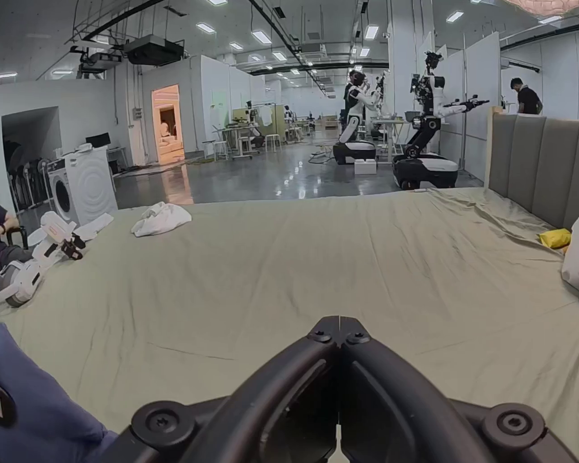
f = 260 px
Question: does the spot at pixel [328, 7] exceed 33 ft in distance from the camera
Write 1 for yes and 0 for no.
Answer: 0

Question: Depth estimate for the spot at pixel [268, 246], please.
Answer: 2.2 ft.

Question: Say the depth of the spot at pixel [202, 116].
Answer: 20.5 ft.

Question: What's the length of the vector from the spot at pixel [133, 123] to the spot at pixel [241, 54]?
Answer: 12.0 ft.

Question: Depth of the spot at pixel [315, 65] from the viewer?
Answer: 19.4 ft.

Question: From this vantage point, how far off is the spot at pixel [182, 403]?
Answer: 0.9 ft.

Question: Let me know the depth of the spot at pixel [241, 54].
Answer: 20.4 ft.

